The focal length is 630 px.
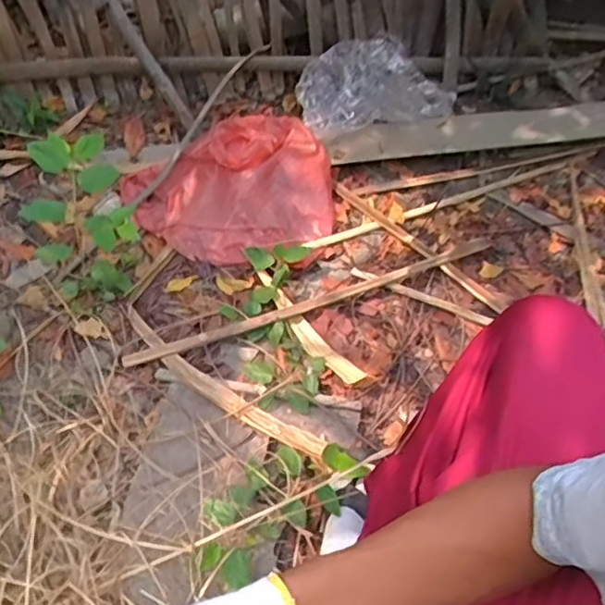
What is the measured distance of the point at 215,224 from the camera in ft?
3.79

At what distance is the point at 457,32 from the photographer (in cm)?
133.2

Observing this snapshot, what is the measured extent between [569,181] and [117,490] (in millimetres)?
1104

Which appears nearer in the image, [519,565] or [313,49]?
[519,565]

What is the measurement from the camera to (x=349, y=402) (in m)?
0.96

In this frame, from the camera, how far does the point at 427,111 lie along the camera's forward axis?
1302 millimetres

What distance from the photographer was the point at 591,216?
125.9cm

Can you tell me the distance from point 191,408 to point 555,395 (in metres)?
0.53

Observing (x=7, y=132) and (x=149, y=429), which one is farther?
(x=7, y=132)

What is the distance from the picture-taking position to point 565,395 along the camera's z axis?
587mm

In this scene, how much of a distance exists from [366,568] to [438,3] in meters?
1.18

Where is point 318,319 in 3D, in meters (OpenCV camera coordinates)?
(0.028, 0.029, 1.066)

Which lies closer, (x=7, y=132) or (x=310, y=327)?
(x=310, y=327)

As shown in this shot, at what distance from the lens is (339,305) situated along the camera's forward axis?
43.04 inches

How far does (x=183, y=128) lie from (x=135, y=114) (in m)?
0.15

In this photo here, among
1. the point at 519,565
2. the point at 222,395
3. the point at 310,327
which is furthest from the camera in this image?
the point at 310,327

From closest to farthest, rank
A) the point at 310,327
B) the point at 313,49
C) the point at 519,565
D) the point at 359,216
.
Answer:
the point at 519,565
the point at 310,327
the point at 359,216
the point at 313,49

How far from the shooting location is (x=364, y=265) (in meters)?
1.17

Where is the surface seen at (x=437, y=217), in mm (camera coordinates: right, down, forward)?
(269, -169, 1249)

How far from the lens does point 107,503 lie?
2.691 ft

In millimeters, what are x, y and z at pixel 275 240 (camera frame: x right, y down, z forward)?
(-51, -118, 1179)

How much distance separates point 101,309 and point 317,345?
0.37 metres

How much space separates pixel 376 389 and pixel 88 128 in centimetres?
86.1
